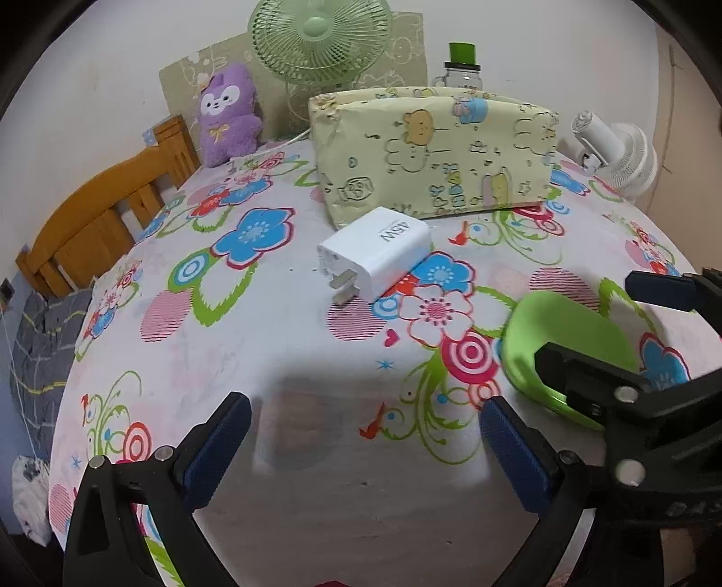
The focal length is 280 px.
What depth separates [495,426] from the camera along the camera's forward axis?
92mm

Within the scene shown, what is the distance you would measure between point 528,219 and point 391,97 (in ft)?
0.643

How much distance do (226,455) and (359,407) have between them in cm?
6.2

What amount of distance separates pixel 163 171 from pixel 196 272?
0.515 m

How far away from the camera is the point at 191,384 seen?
137 millimetres

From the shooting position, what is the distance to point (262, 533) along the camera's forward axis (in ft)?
0.282

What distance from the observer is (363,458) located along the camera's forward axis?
106 millimetres

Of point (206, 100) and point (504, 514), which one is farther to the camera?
point (206, 100)

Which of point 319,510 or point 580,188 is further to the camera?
point 580,188

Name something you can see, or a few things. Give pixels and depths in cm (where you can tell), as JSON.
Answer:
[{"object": "green lid", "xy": [462, 53]}, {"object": "case", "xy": [563, 337], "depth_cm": 12.0}, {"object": "pale yellow cartoon-print storage box", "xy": [435, 151], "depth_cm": 15.7}, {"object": "wooden bed headboard", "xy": [104, 211]}, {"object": "green desk fan", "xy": [318, 38]}, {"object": "purple plush toy", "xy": [227, 113], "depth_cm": 37.4}]

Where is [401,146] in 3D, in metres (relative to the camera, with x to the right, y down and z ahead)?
(0.024, -0.107, 0.152)

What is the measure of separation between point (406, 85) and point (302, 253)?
56.4cm

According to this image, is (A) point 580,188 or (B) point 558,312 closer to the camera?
(B) point 558,312

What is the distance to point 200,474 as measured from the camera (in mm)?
64

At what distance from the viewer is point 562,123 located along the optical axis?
1.715ft

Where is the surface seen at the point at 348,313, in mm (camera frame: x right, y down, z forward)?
(-9, -1, 158)

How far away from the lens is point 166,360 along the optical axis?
150 millimetres

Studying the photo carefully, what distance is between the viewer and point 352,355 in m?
0.140
